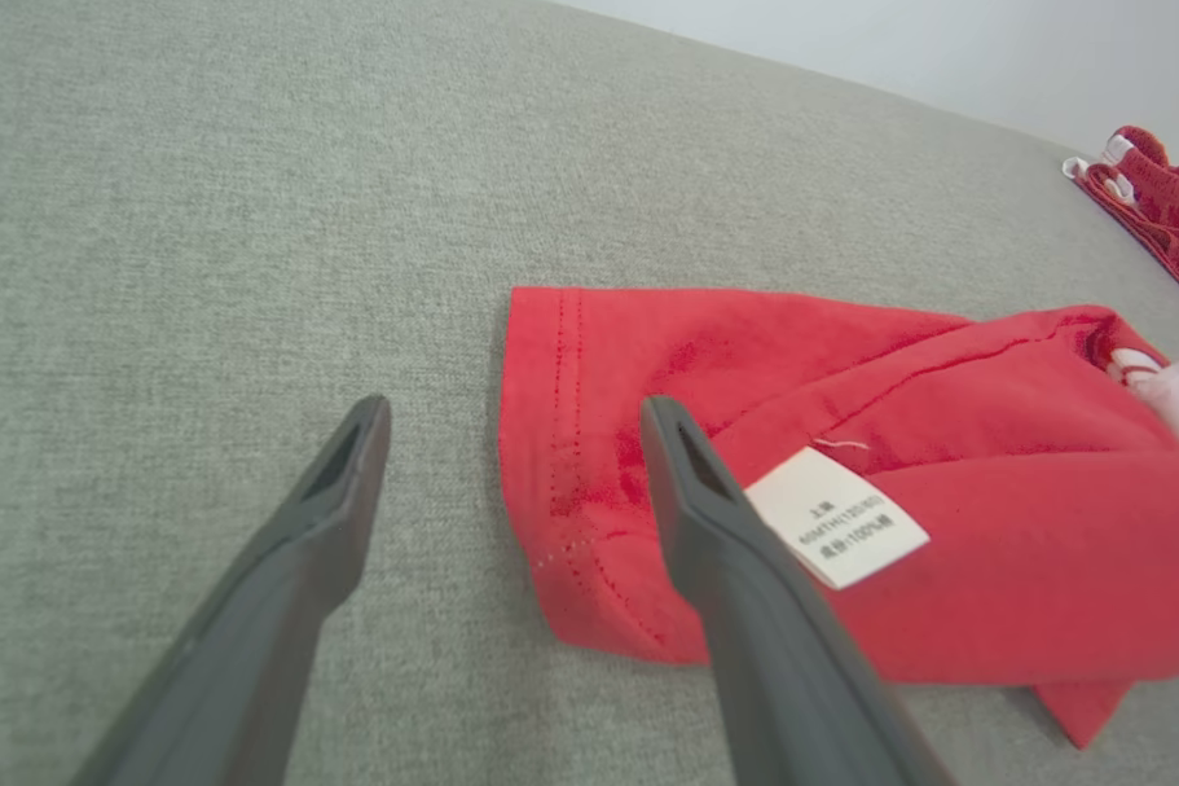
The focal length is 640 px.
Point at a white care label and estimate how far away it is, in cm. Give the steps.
Pixel: (845, 528)
Edge pixels: (781, 464), (884, 567)
Apparent size = √((884 - 781)² + (567 - 464)²) = 146 px
Physical size ≈ 2.7 cm
Depth = focal length · physical size / apparent size = 640 · 2.7 / 146 = 11.8 cm
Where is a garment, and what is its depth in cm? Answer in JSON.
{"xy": [1126, 558], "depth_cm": 12.0}
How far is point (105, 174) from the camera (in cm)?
14.9
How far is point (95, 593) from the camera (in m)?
0.101
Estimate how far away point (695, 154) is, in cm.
23.6
